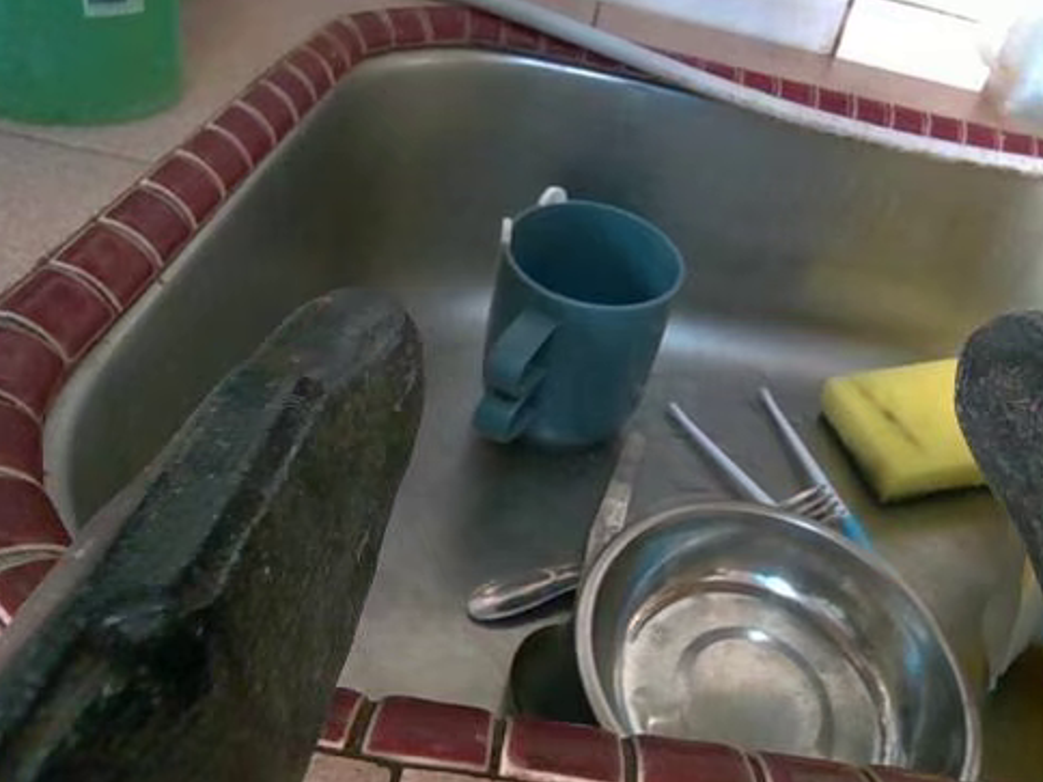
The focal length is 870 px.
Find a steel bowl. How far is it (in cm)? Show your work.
Pixel: (768, 638)
Endpoints: (580, 604), (953, 653)
Span in pixels = √((953 − 580)² + (653 − 604)²) = 376 px
Real span ≈ 14.4 cm
Depth = focal length × real span ÷ span in pixels = 870 × 14.4 ÷ 376 = 33.3 cm
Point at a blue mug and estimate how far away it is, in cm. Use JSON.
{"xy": [572, 317], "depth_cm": 34.5}
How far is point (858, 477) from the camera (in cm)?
43.6
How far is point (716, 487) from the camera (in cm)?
41.4
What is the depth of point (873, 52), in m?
0.489
